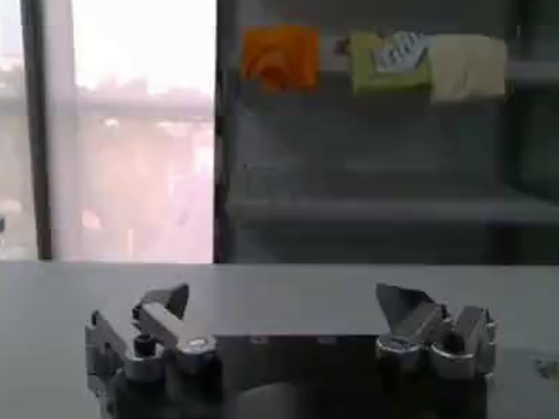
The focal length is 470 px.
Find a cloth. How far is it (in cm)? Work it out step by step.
Pixel: (467, 55)
Opposite edges: (467, 36), (467, 99)
Apparent size = 99 - 36 = 63 px
Actual size ≈ 15.2 cm
Distance from the camera = focal length × actual size / apparent size = 470 × 15.2 / 63 = 113.4 cm
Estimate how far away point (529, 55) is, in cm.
140.9
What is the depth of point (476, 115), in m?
1.526
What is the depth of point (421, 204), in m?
1.200
